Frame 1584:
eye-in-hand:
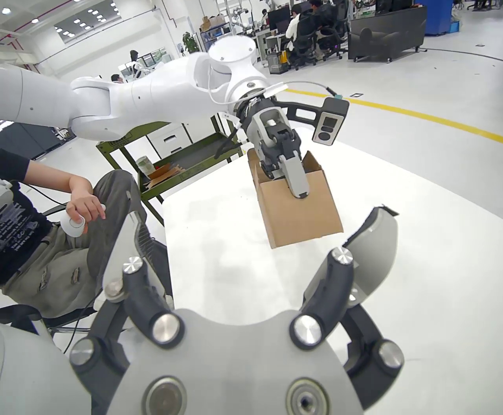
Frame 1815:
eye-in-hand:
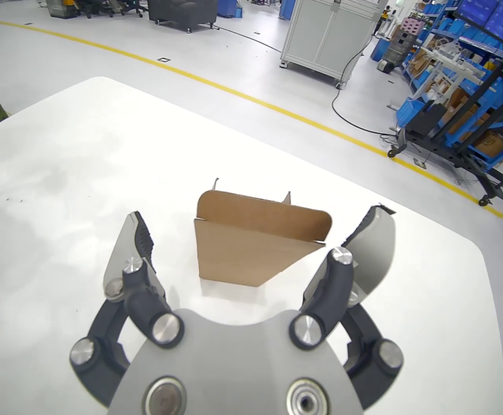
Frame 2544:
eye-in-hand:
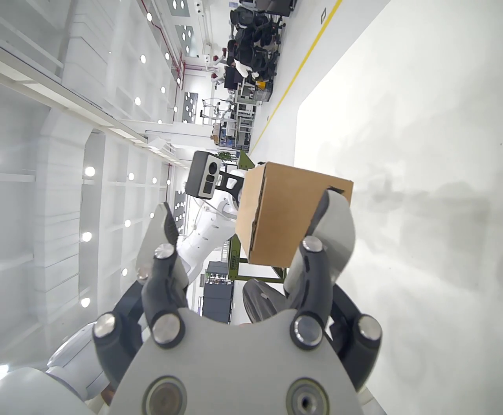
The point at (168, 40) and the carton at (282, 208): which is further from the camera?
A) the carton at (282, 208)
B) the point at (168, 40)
B
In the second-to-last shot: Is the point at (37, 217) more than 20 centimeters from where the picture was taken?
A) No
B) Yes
B
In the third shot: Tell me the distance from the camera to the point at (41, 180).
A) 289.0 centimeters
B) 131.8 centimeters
A
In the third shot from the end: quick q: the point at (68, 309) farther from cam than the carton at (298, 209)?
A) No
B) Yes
B
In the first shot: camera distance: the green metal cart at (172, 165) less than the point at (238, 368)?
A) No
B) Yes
A
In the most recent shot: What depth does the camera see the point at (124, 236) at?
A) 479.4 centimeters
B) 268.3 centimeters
A
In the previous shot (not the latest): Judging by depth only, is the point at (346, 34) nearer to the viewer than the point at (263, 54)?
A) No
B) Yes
B
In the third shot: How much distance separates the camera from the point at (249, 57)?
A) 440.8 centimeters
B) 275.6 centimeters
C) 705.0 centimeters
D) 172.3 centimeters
B
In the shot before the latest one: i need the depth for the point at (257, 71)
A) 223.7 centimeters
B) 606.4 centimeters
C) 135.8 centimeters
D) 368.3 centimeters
A
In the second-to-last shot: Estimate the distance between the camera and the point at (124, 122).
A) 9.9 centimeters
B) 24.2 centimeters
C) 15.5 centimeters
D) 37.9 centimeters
D
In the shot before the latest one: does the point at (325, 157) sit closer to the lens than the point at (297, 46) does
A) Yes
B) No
A
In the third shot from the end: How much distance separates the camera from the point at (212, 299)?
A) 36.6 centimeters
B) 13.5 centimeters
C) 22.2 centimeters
A
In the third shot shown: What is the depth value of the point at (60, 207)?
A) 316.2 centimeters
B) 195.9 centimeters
A
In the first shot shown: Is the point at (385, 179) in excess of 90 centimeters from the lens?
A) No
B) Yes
A
